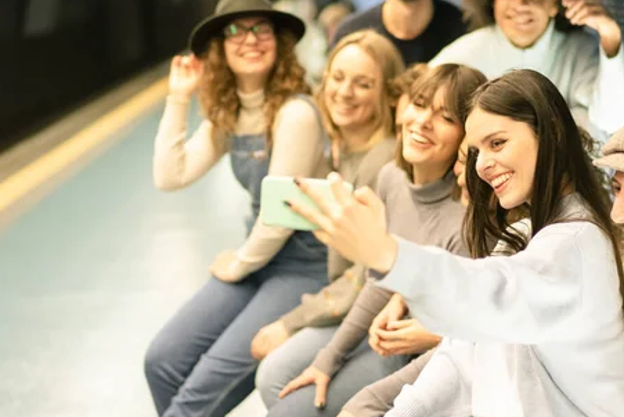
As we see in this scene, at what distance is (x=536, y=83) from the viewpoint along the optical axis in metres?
2.12

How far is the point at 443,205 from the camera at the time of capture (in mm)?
3071

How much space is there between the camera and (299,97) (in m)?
3.81

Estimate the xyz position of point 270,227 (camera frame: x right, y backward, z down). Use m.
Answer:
(-0.14, -3.68, 0.06)

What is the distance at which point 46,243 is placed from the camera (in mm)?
7000

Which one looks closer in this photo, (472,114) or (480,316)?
(480,316)

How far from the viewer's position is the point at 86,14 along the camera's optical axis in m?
19.2

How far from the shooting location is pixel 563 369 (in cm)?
207

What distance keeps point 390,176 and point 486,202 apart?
97cm

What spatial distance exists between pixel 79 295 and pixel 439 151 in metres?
3.37

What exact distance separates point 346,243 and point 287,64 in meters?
2.18

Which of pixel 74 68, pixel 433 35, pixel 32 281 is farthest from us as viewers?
pixel 74 68

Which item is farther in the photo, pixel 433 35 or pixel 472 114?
pixel 433 35

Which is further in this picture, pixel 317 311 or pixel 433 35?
pixel 433 35

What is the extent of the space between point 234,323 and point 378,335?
30.6 inches

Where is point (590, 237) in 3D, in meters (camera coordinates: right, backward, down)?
(0.52, -2.04, 0.05)

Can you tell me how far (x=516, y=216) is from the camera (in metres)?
2.37

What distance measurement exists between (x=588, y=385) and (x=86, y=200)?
656 centimetres

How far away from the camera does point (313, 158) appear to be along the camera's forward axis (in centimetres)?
372

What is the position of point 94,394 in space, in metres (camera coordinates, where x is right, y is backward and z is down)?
(-0.90, -4.58, 0.77)

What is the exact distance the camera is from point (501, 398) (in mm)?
2211

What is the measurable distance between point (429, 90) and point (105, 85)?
16.4 m

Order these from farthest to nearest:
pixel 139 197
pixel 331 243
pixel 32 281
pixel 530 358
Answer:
pixel 139 197, pixel 32 281, pixel 530 358, pixel 331 243
